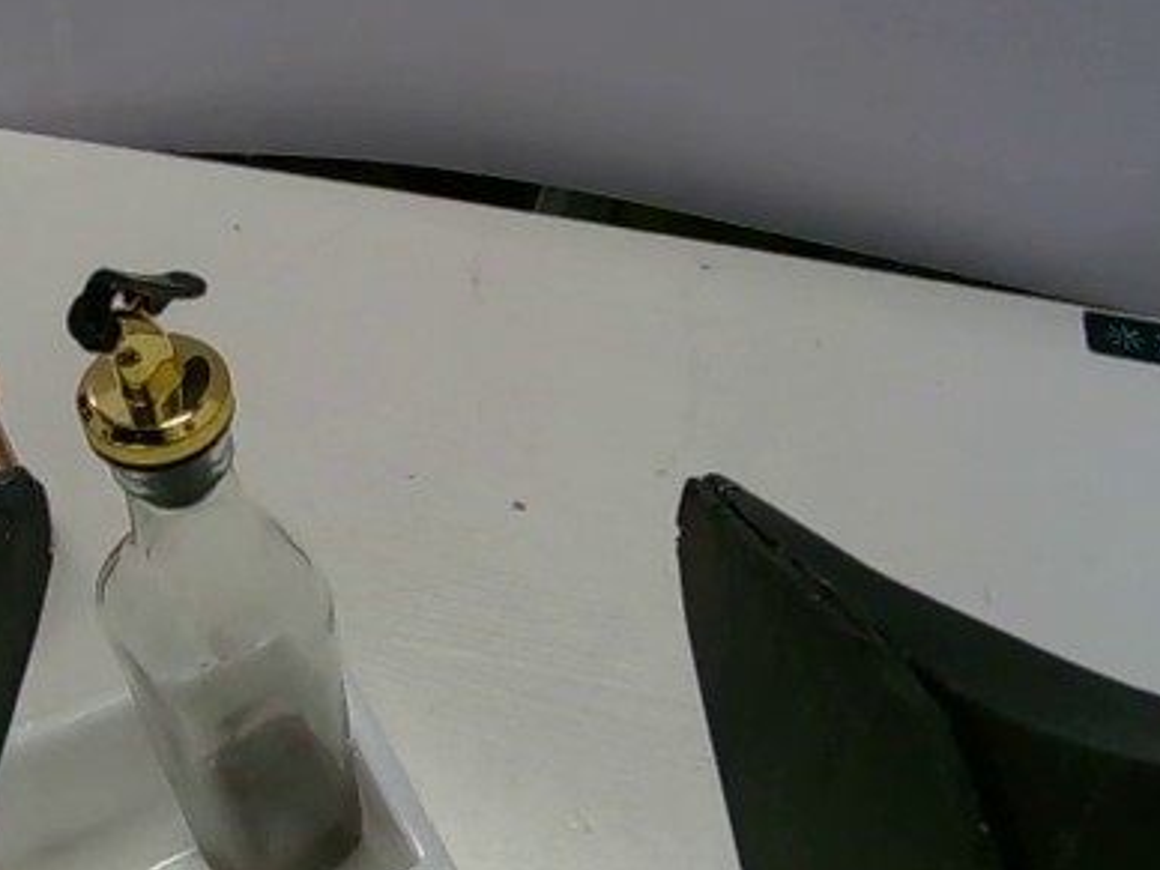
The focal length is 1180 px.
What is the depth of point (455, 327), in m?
0.65
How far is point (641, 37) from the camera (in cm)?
64.7
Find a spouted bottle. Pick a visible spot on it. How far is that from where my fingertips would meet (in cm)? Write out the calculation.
Where the fingertips would meet: pixel (361, 501), depth ≈ 14.9 cm
Spouted bottle: pixel (225, 650), depth ≈ 31.5 cm
Forward = object depth - fingertip depth = 31.5 - 14.9 = 16.6 cm
Right of the fingertips ≈ -4.4 cm
Down from the fingertips ≈ 5.9 cm
Straight-line distance = sqrt(forward^2 + right^2 + down^2) = sqrt(16.6^2 + (-4.4)^2 + 5.9^2) = 18.2 cm
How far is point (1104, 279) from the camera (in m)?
0.65
